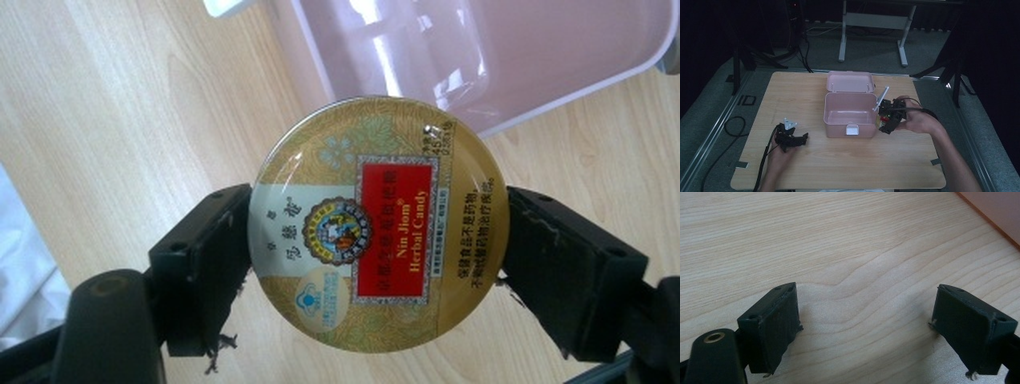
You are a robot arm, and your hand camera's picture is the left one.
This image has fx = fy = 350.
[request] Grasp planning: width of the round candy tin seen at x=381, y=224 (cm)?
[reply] approx. 6.2 cm
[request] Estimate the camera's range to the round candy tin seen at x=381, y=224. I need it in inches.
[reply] approx. 3.2 in
